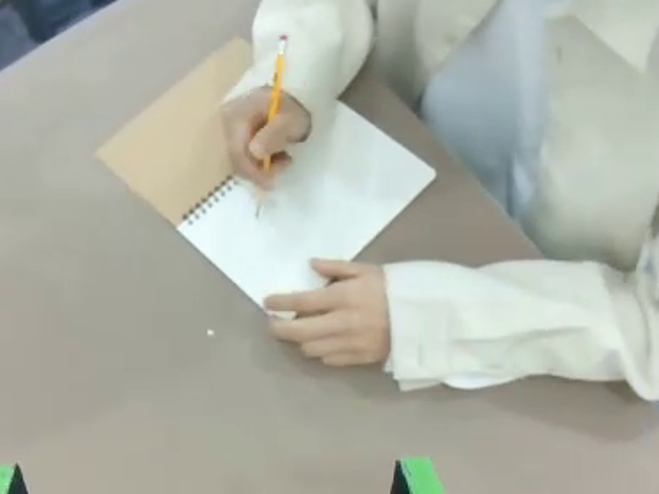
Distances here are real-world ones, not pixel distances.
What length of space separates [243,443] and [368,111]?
0.346m

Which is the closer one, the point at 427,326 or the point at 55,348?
the point at 427,326

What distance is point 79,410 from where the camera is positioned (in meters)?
0.511

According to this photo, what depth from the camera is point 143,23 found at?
710mm

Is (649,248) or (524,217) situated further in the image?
(524,217)

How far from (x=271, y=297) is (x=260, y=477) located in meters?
0.146

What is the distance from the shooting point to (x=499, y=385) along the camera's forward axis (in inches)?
20.24

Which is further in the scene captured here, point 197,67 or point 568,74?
point 197,67

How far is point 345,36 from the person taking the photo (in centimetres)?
61.6

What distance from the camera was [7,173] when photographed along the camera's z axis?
2.047ft

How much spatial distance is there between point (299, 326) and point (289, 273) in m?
0.072

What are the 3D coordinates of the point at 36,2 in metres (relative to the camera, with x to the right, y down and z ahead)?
(-0.888, -0.792, 1.757)

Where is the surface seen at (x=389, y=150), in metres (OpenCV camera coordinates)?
(0.058, -0.094, 0.615)

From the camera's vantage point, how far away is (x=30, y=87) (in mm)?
677

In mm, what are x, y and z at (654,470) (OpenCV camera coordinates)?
(286, 182, 479)

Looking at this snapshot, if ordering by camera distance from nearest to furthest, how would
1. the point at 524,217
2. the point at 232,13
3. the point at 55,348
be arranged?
the point at 55,348, the point at 524,217, the point at 232,13

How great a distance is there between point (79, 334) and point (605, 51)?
1.653 feet

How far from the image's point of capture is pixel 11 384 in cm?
52.2

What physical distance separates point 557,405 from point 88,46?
633mm

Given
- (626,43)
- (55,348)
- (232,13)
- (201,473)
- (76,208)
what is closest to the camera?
(626,43)

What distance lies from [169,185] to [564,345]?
0.388 metres

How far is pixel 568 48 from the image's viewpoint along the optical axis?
48.1 centimetres

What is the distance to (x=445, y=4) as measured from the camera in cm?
57.9
